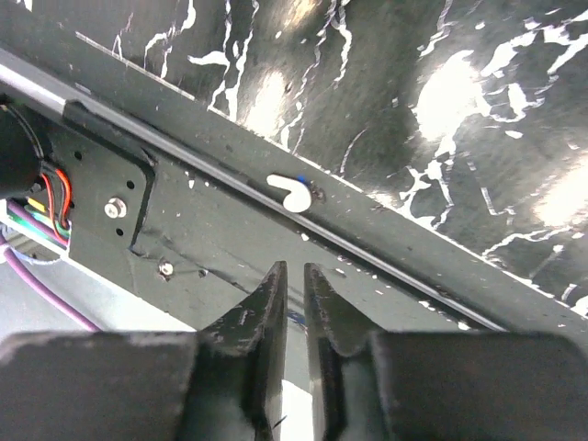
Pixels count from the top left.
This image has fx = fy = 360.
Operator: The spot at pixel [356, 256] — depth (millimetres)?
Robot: 228 millimetres
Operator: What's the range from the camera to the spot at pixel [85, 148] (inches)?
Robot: 9.0 inches
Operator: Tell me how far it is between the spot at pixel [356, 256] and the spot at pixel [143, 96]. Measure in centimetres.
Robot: 17.3 centimetres
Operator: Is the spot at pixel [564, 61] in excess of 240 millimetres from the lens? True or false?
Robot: false
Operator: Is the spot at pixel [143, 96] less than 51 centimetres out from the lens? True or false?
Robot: true
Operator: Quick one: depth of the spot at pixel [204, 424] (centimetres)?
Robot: 5.0 centimetres
